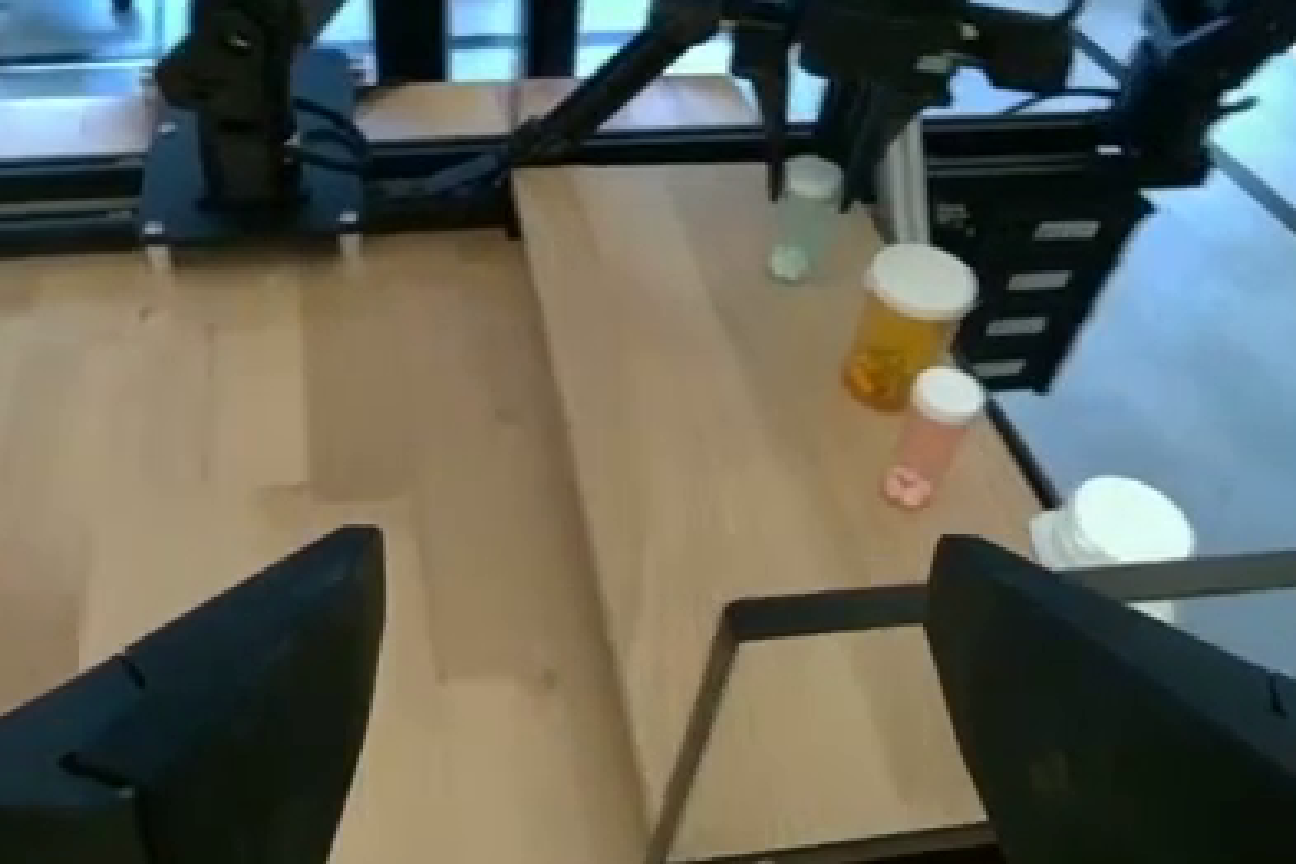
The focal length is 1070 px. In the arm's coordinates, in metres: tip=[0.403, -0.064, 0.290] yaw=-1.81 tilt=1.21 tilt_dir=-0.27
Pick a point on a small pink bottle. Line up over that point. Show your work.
Small pink bottle: at (928, 440)
Spot straight below the gripper: below the picture
Gap right in the picture ≈ 0.151 m
Gap up in the picture ≈ 0.244 m
Picture right, in the arm's axes = (cos(yaw), sin(yaw)) = (cos(-1.81), sin(-1.81)) = (-0.237, -0.972)
Picture up, in the arm's axes = (-sin(yaw), cos(yaw)) = (0.972, -0.237)
Move = gap right * picture right + gap up * picture up = 0.151 * (-0.237, -0.972) + 0.244 * (0.972, -0.237) = (0.201, -0.205) m
New position = tip + move = (0.403, -0.064) + (0.201, -0.205) = (0.604, -0.269) m
Length of the move = sqrt(0.201^2 + (-0.205)^2) = 0.287 m
Already lined up (within 0.02 m)? 0.287 >= 0.02, so no
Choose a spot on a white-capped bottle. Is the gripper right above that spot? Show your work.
White-capped bottle: at (1109, 529)
Spot straight below the gripper: below the picture
Gap right in the picture ≈ 0.178 m
Gap up in the picture ≈ 0.162 m
Picture right, in the arm's axes = (cos(yaw), sin(yaw)) = (cos(-1.81), sin(-1.81)) = (-0.237, -0.972)
Picture up, in the arm's axes = (-sin(yaw), cos(yaw)) = (0.972, -0.237)
Move = gap right * picture right + gap up * picture up = 0.178 * (-0.237, -0.972) + 0.162 * (0.972, -0.237) = (0.115, -0.211) m
New position = tip + move = (0.403, -0.064) + (0.115, -0.211) = (0.518, -0.275) m
Length of the move = sqrt(0.115^2 + (-0.211)^2) = 0.240 m
Lined up (within 0.02 m)? 0.240 >= 0.02, so no
